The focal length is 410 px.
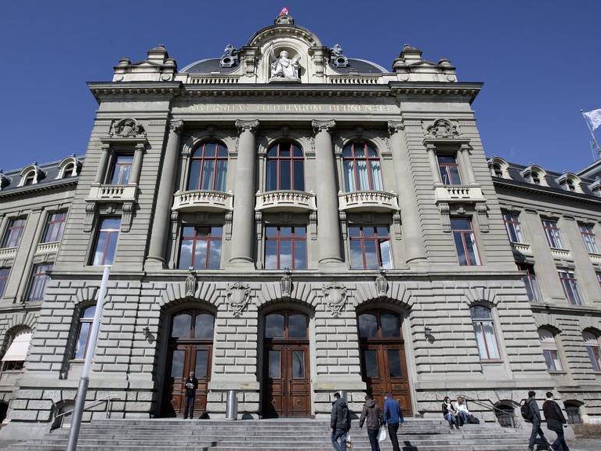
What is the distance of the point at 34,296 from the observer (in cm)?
2883

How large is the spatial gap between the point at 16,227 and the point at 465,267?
110 feet

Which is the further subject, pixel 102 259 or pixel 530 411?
pixel 102 259

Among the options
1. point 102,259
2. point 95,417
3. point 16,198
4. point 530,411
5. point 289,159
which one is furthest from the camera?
point 16,198

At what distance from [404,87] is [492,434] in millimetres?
19667

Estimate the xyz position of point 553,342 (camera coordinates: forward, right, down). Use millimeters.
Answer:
(28655, 17189, 7940)

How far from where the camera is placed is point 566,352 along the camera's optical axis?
28.3m

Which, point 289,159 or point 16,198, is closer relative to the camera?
point 289,159

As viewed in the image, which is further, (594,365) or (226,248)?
(594,365)

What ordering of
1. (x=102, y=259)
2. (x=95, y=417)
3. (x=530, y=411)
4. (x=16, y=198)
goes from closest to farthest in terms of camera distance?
1. (x=530, y=411)
2. (x=95, y=417)
3. (x=102, y=259)
4. (x=16, y=198)

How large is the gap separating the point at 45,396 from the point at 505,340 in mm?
21467

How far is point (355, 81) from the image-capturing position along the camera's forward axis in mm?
27364

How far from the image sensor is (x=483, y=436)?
50.4 ft

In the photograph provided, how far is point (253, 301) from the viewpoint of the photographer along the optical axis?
20.4 metres

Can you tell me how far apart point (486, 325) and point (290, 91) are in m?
17.6

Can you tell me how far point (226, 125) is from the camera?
25.8 meters

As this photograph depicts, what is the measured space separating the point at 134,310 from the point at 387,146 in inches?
687

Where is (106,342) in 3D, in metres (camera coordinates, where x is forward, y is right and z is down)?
(19.00, -9.09, 5.47)

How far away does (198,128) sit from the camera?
2595 centimetres

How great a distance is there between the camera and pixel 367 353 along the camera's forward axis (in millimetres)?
20775

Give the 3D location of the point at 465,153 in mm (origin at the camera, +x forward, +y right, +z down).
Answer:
(25233, 9956, -4358)

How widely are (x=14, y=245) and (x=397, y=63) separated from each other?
3187 cm

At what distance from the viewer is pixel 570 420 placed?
26.3 m
